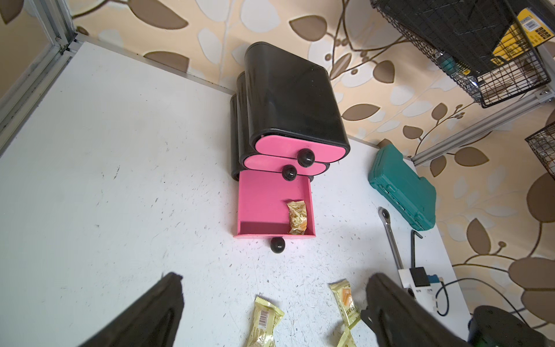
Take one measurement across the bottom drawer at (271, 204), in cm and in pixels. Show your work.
Physical size: about 16.8 cm
Edge pixels: (238, 203), (312, 206)
Size in the image = sqrt((312 - 238)^2 + (206 - 203)^2) = 74 px
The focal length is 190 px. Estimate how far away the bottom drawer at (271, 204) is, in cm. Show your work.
Distance from the camera = focal length * physical size / size in the image = 190 * 16.8 / 74 = 43.1 cm
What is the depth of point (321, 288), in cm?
41.2
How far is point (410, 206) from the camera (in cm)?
59.8
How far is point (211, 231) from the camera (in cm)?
36.2
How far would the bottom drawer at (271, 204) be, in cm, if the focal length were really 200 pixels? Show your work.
Distance from the camera = focal length * physical size / size in the image = 200 * 16.8 / 74 = 45.4 cm
